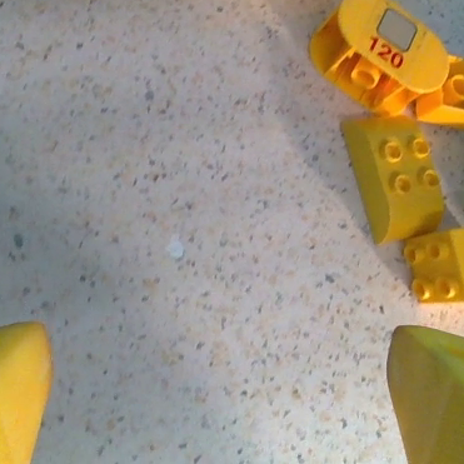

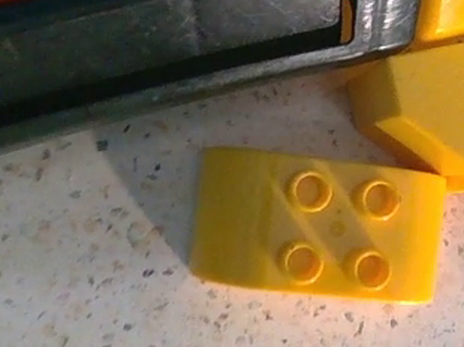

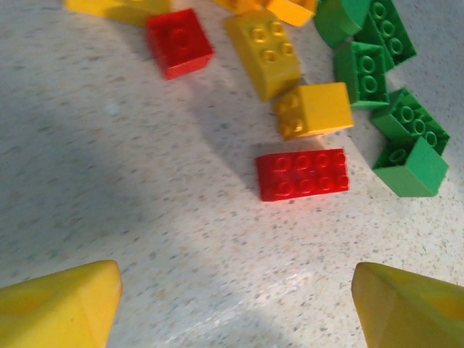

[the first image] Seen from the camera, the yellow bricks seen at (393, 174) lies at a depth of 22.6 centimetres.
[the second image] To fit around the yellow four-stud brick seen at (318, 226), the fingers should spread 3.1 centimetres.
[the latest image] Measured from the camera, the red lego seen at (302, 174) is 19.2 centimetres away.
